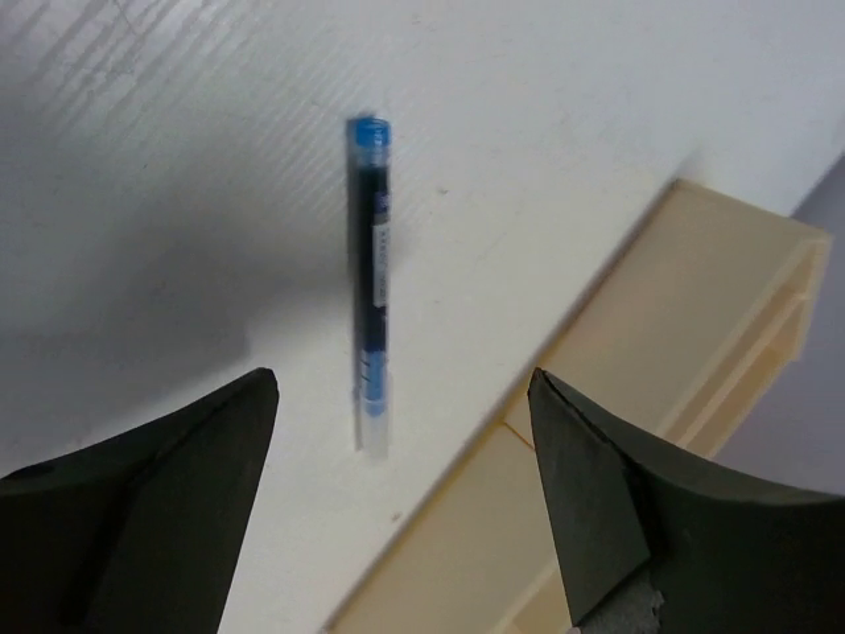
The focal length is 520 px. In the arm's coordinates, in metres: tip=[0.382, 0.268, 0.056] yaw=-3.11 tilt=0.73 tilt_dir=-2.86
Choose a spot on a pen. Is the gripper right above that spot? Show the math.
Pen: at (372, 289)
Spot straight below the gripper: (326, 315)
Offset right in the picture ≈ 0.015 m
Offset up in the picture ≈ 0.008 m
Picture right, in the arm's axes = (cos(yaw), sin(yaw)) = (cos(-3.11), sin(-3.11)) = (-1.000, -0.032)
Picture up, in the arm's axes = (-sin(yaw), cos(yaw)) = (0.032, -1.000)
Move = offset right × picture right + offset up × picture up = 0.015 × (-1.000, -0.032) + 0.008 × (0.032, -1.000) = (-0.015, -0.008) m
Target = tip + move = (0.382, 0.268) + (-0.015, -0.008) = (0.367, 0.260) m
Length of the move = √((-0.015)² + (-0.008)²) = 0.017 m
Lined up (within 0.02 m)? 0.017 < 0.02, so yes
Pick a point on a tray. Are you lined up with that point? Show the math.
Tray: at (660, 383)
Spot straight below the gripper: (326, 315)
Offset right in the picture ≈ 0.142 m
Offset up in the picture ≈ -0.079 m
Picture right, in the arm's axes = (cos(yaw), sin(yaw)) = (cos(-3.11), sin(-3.11)) = (-1.000, -0.032)
Picture up, in the arm's axes = (-sin(yaw), cos(yaw)) = (0.032, -1.000)
Move = offset right × picture right + offset up × picture up = 0.142 × (-1.000, -0.032) + (-0.079) × (0.032, -1.000) = (-0.145, 0.074) m
Target = tip + move = (0.382, 0.268) + (-0.145, 0.074) = (0.237, 0.342) m
Length of the move = √((-0.145)² + 0.074²) = 0.163 m
Lined up (within 0.02 m)? 0.163 ≥ 0.02, so no
